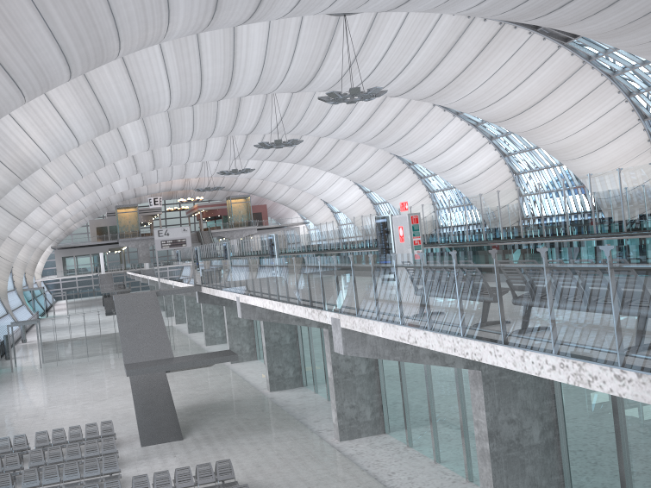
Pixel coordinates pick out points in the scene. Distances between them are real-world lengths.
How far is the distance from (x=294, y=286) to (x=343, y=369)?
831 cm

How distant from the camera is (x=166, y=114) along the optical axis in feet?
202

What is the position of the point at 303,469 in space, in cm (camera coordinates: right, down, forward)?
(-61, 634, 2156)

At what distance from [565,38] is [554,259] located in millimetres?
45059

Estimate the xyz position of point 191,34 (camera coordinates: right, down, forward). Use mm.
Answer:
(-5911, -9284, 33620)

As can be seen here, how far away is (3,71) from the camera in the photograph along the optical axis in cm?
2651

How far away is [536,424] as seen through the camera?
49.9 ft

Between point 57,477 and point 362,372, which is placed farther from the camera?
point 362,372

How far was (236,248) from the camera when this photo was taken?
57331 millimetres

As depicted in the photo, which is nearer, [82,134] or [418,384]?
[418,384]

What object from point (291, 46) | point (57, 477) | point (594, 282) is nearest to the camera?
point (594, 282)

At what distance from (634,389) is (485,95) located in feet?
162

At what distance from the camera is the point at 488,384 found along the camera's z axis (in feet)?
49.0

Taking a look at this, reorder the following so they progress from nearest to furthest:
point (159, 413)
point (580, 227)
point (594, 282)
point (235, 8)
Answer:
point (594, 282), point (580, 227), point (159, 413), point (235, 8)

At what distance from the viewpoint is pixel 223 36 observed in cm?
4315

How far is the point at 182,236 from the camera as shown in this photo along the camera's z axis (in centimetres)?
3302

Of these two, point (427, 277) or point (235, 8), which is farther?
point (235, 8)

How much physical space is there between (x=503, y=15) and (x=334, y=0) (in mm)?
9890

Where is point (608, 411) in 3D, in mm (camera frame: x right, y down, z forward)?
(5076, 3010, 13841)

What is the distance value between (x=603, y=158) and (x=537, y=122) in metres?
5.69

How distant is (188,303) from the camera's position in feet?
206

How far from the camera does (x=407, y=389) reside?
22827 mm

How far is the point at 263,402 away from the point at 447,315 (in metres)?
22.8
